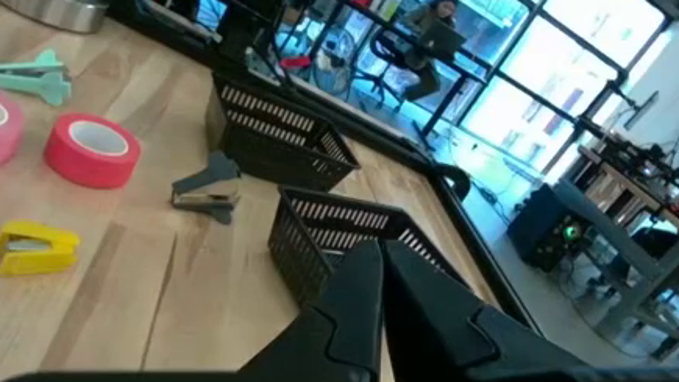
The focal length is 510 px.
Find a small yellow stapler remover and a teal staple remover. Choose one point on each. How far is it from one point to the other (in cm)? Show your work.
Small yellow stapler remover: pixel (36, 247), depth ≈ 27.0 cm
Teal staple remover: pixel (36, 77), depth ≈ 41.2 cm
Difference in the image plane ≈ 14.8 cm
Depth difference = 41.2 - 27.0 = 14.2 cm
Total distance = sqrt(difference in the image plane^2 + depth difference^2) = sqrt(14.8^2 + 14.2^2) = 20.5 cm
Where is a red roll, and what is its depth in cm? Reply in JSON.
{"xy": [91, 150], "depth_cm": 35.2}
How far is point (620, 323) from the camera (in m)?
3.360
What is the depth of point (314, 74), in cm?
358.5
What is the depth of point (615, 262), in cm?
348.2
